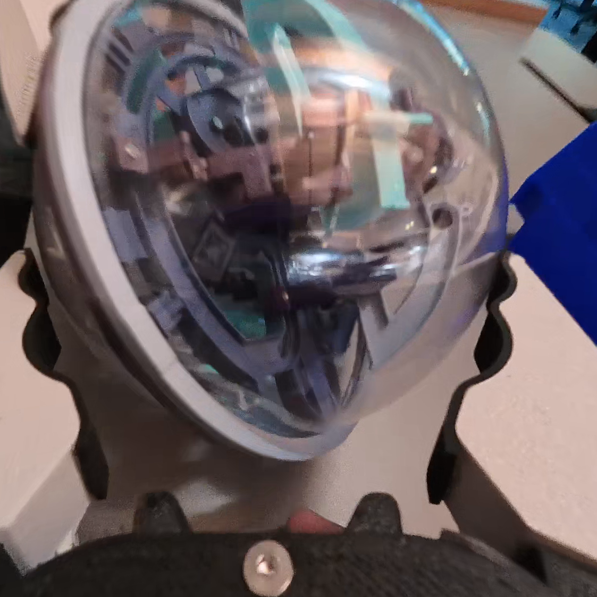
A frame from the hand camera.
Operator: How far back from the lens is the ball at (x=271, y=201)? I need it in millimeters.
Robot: 94mm
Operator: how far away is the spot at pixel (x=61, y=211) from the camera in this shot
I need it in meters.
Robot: 0.082m
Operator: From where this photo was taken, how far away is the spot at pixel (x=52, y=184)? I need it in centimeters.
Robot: 8.3cm
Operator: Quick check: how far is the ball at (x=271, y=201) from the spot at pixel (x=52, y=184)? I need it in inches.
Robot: 1.8in
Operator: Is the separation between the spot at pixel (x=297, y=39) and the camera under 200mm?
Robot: yes
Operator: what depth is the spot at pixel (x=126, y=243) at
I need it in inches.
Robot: 3.4in
